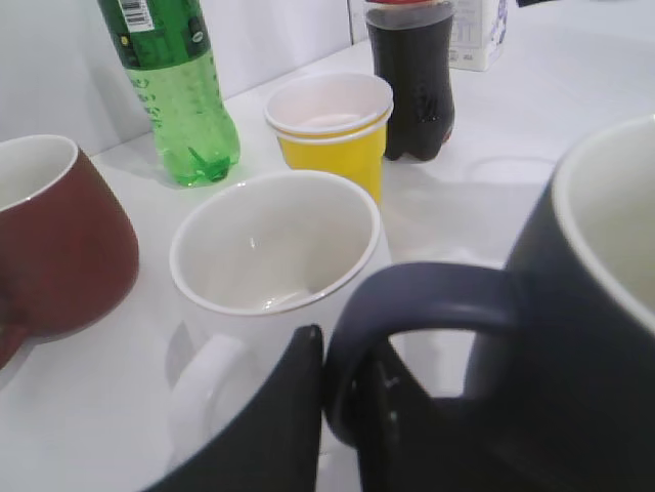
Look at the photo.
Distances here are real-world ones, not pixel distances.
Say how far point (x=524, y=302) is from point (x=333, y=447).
Roughly 6 inches in a straight line.
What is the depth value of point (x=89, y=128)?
About 17 inches.
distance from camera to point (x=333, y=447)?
The camera is 8 inches from point (x=333, y=447).
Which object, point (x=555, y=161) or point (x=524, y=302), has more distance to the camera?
Looks like point (x=555, y=161).
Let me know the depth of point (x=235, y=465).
3 inches, roughly.
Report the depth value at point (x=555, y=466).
The depth is 3 inches.
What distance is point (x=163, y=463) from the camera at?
About 8 inches from the camera.
